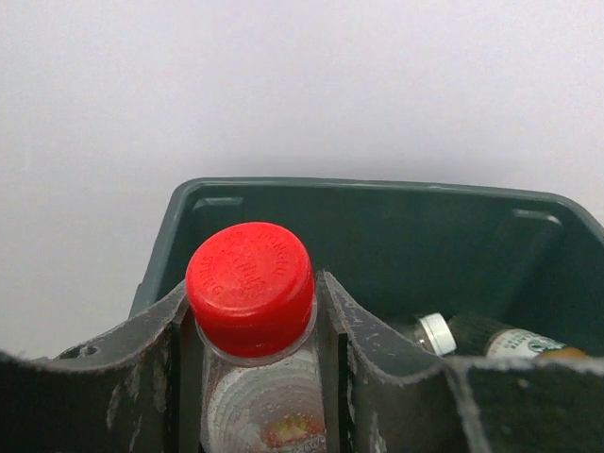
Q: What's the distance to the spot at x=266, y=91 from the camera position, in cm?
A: 30.8
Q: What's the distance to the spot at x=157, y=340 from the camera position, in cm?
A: 8.1
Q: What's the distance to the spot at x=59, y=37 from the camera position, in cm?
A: 27.0
